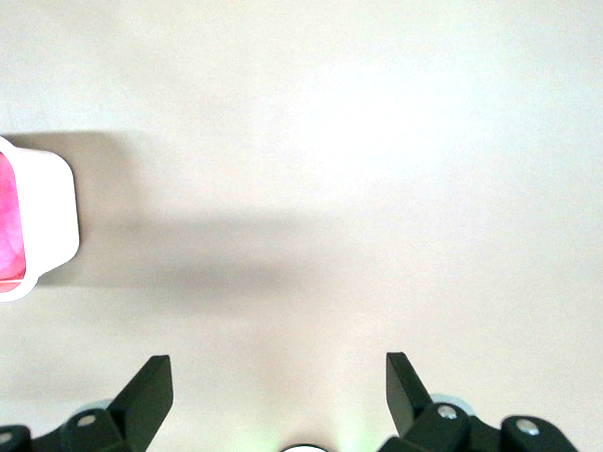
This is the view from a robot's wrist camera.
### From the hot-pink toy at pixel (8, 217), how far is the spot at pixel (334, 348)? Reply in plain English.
The 3D distance between the hot-pink toy at pixel (8, 217) and the spot at pixel (334, 348) comes to 21.7 inches.

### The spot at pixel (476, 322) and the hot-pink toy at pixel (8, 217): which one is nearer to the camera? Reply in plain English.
Of the spot at pixel (476, 322) and the hot-pink toy at pixel (8, 217), the shallower in depth is the hot-pink toy at pixel (8, 217).

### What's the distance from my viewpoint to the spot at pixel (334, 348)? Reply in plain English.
The picture puts the spot at pixel (334, 348) at a depth of 25.9 inches.

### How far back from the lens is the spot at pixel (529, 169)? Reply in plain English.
The range from the camera to the spot at pixel (529, 169) is 22.8 inches.

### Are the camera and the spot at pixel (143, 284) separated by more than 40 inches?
No

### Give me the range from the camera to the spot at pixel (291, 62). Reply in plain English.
The distance between the camera and the spot at pixel (291, 62) comes out to 22.5 inches.

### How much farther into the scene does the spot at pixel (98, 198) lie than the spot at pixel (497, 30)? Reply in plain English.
The front-to-back separation from the spot at pixel (497, 30) back to the spot at pixel (98, 198) is 3.4 inches.

